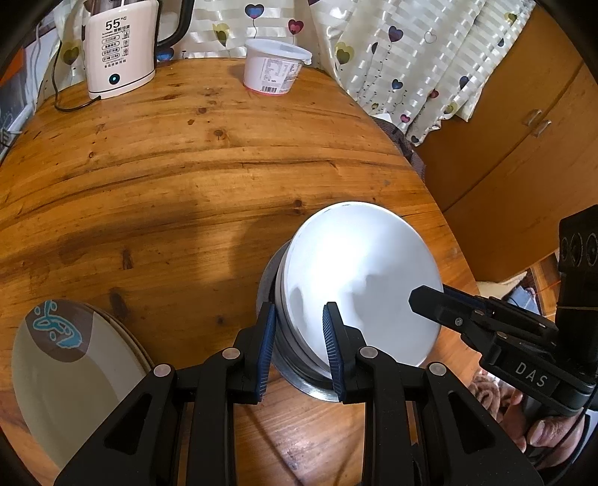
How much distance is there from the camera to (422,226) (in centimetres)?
29.2

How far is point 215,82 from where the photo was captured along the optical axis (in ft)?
1.026

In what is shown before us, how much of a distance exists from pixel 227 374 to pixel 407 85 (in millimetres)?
993

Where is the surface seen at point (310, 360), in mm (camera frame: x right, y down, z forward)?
(7, 56, 109)

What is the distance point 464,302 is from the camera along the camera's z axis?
0.112 metres

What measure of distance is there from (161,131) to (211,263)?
0.196m

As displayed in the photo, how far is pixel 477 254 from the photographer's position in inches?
29.84

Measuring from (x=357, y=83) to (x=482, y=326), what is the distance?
0.755 m

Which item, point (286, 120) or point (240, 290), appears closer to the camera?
point (240, 290)

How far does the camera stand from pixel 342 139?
326mm

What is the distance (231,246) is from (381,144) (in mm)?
328

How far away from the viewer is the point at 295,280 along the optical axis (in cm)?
13.2

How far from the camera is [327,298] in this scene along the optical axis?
0.511 feet

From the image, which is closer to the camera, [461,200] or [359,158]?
[359,158]

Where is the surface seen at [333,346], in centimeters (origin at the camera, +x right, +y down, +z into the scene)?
(1.5, 4.0, 8.9)

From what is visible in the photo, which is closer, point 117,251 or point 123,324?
point 123,324

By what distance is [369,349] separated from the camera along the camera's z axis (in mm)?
78

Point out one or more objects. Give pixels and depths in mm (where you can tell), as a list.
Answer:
- white electric kettle (116,49)
- round wooden table (187,180): 205 mm
- wooden cabinet (523,142)
- white lidded tub (275,67): 277 mm
